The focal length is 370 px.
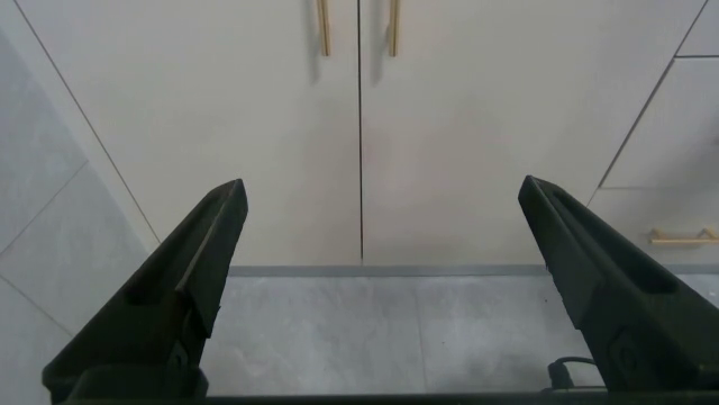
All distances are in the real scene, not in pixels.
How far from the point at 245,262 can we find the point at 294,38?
1.588 feet

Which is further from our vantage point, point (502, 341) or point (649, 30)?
point (502, 341)

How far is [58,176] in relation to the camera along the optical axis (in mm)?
546

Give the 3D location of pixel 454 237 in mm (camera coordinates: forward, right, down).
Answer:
(721, 193, 62)

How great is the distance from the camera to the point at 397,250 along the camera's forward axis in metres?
0.749

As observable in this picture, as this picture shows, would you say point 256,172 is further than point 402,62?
Yes

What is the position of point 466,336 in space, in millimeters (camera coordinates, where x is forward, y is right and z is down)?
(780, 236, 280)

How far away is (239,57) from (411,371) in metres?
0.644

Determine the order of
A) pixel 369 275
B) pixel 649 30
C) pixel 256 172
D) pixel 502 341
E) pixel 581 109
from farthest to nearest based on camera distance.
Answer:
pixel 369 275, pixel 502 341, pixel 256 172, pixel 581 109, pixel 649 30

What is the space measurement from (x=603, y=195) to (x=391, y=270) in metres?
0.450

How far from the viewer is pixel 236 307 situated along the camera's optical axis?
83.4cm

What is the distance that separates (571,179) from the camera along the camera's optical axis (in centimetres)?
61.4

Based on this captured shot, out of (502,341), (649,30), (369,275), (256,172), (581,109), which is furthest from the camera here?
(369,275)

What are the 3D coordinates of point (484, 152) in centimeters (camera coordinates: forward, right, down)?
(57.7, 20.3, -8.5)

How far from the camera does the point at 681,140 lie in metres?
0.554

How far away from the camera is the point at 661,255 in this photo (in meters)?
0.762

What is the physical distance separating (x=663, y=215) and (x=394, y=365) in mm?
581

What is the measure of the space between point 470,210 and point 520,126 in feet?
0.597

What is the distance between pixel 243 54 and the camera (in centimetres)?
47.4

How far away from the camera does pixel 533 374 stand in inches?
28.24

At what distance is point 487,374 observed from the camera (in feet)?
2.380

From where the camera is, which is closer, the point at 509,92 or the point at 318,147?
the point at 509,92

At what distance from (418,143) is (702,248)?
64.7 centimetres
